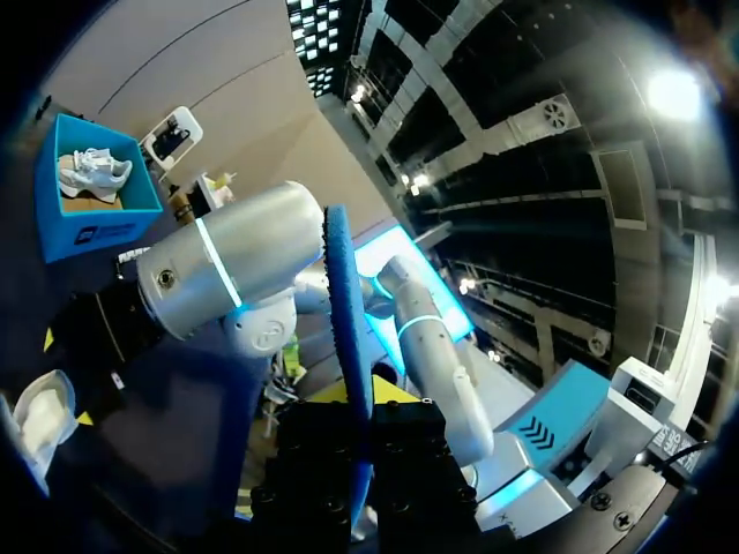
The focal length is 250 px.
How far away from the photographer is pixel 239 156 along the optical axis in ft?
6.810

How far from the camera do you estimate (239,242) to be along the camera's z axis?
0.181 meters

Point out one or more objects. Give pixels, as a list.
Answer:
- insole (348, 290)

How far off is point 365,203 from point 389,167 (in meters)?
5.995

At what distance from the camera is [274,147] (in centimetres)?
210.6

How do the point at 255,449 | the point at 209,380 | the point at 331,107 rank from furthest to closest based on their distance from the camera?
1. the point at 331,107
2. the point at 255,449
3. the point at 209,380

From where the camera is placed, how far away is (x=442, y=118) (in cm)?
457.6

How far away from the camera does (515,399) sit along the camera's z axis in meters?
2.245

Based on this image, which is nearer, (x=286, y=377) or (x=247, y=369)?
(x=247, y=369)

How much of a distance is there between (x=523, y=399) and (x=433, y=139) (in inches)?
234.08

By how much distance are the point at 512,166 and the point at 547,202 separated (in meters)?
1.046

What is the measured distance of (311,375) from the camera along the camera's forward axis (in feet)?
6.842

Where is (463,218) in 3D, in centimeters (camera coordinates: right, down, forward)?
(273.0, -181.9, 639.9)

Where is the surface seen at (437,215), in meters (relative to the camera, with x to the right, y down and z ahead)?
(2.213, -2.146, 7.350)

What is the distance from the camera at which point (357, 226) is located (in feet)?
7.332

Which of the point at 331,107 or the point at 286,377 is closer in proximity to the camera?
the point at 286,377

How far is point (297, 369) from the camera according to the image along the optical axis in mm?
1668

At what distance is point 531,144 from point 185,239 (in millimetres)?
5130
